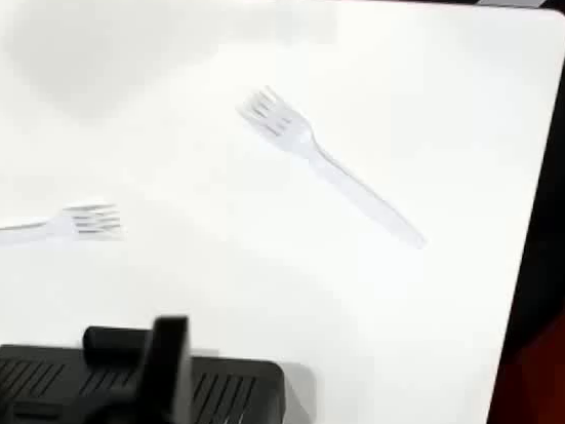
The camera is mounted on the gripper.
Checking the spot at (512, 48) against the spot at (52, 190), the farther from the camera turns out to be the spot at (52, 190).
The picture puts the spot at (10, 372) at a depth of 23.2 inches.
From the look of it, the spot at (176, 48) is 20.5 inches from the camera.
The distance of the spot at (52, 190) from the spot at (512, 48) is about 13.5 inches.
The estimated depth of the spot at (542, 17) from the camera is 19.0 inches.
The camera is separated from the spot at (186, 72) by 20.6 inches.
